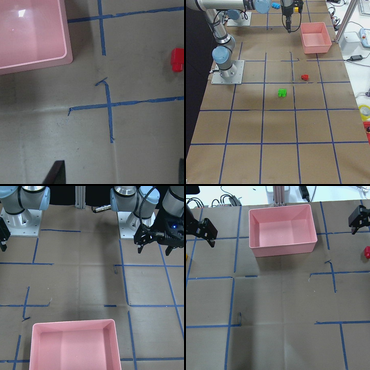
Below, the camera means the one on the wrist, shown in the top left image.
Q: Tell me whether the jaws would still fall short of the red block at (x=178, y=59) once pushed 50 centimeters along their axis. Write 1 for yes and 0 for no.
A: 0
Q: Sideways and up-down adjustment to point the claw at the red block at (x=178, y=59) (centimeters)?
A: The offset is 16.4 centimeters to the right and 11.5 centimeters up.
